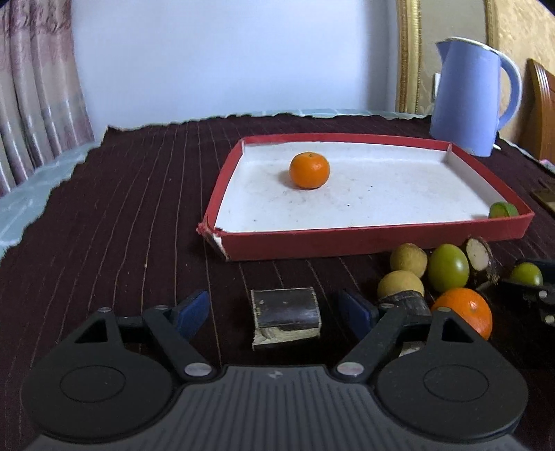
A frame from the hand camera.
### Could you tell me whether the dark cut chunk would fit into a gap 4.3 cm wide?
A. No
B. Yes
B

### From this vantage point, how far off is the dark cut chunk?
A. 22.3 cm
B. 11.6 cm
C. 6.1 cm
B

